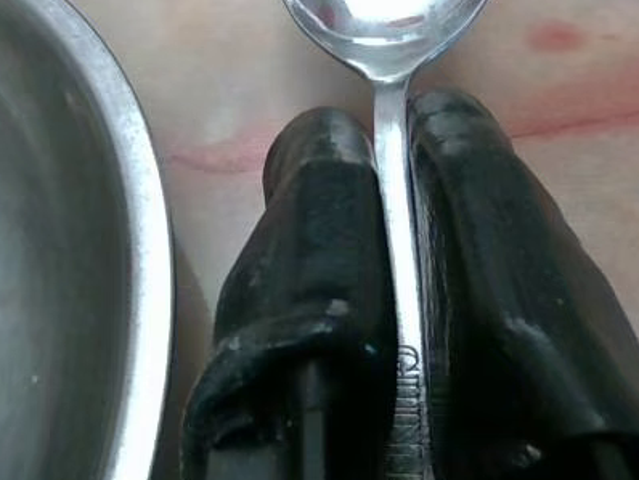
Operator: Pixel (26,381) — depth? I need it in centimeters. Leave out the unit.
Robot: 9.6
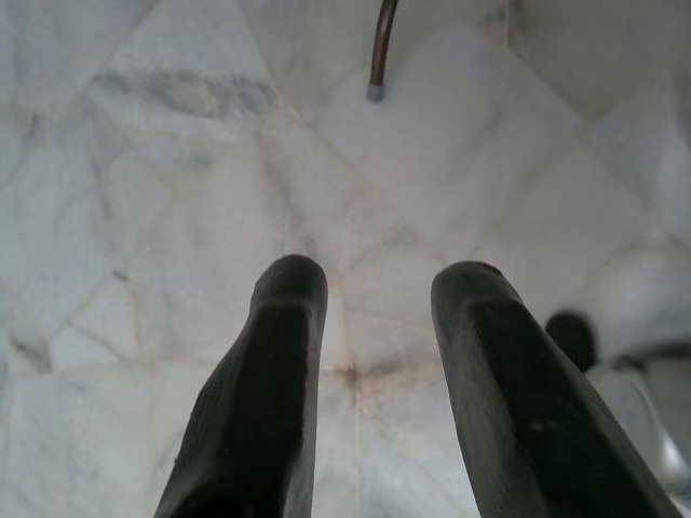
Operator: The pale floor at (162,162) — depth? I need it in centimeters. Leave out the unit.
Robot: 73.4
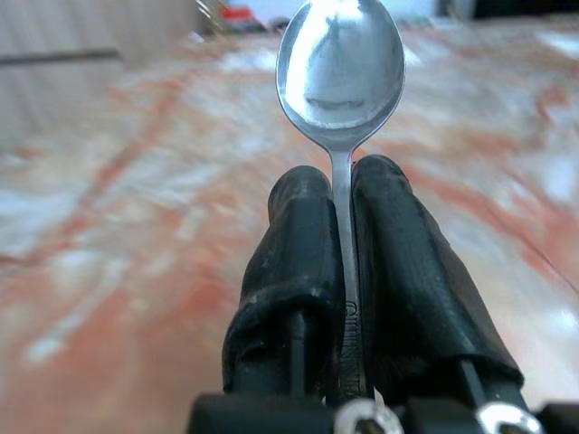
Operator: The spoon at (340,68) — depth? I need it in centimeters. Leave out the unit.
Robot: 11.3
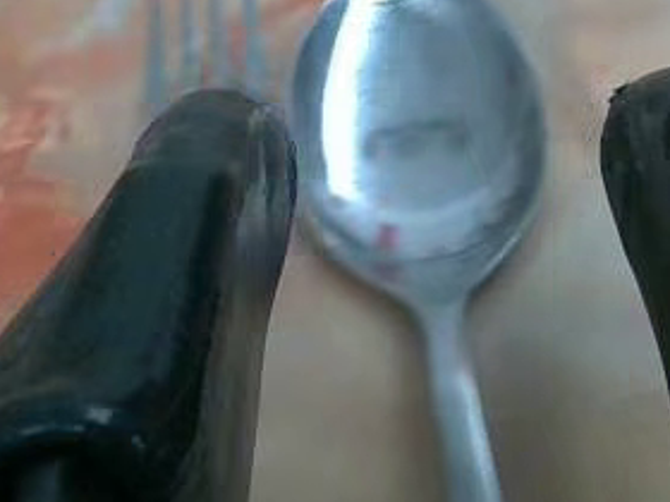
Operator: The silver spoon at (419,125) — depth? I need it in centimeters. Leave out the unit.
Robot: 13.5
